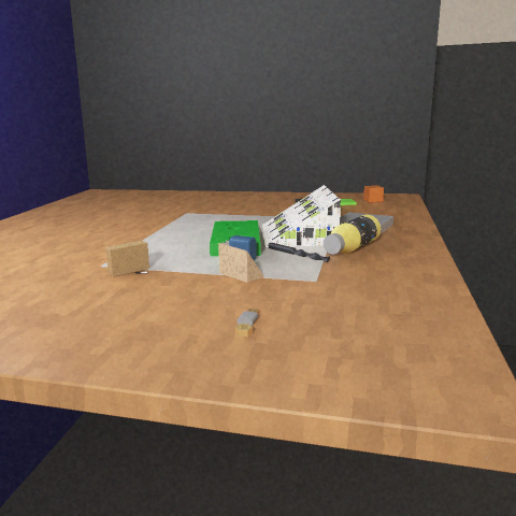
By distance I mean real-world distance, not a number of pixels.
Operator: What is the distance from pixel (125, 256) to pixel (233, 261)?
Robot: 16.0 cm.
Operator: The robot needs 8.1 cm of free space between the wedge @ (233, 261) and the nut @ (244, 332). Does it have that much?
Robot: Yes.
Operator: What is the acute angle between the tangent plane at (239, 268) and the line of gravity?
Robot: 0 degrees.
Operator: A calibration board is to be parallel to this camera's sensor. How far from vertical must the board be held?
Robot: 17 degrees.
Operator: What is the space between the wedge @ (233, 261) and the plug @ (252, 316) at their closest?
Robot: 10.3 cm.
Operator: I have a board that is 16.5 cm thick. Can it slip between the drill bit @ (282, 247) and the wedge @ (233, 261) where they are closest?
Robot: No.
